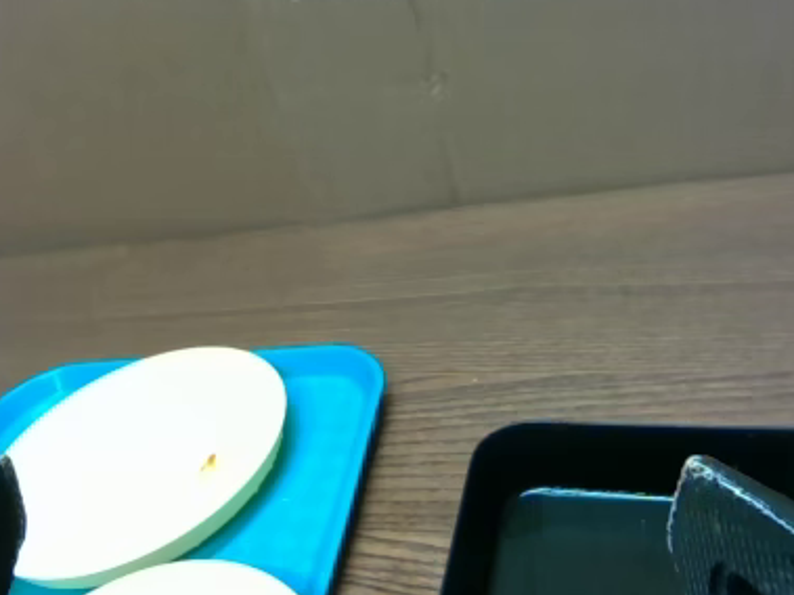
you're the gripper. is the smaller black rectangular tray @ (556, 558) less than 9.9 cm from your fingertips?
no

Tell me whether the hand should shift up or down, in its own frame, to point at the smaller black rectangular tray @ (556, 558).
down

